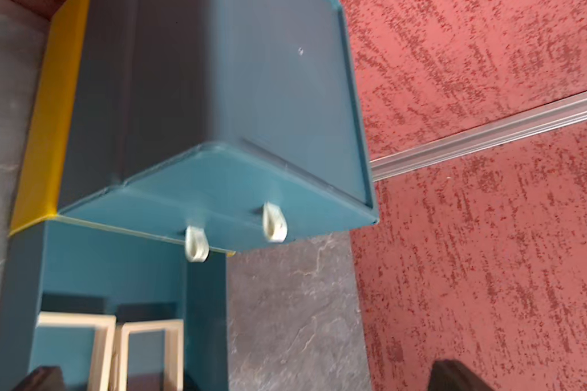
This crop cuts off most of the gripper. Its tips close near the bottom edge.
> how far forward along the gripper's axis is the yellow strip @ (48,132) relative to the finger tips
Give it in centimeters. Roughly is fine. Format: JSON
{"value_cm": 21}
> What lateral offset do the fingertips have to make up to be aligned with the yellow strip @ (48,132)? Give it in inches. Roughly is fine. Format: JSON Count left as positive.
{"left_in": 6}
